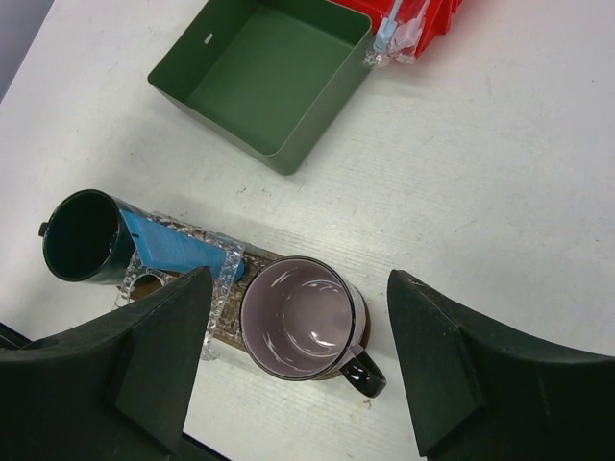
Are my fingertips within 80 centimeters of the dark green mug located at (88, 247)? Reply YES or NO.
YES.
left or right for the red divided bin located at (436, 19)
Right.
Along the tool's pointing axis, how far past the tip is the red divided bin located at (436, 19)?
Around 34.1 centimeters to go.
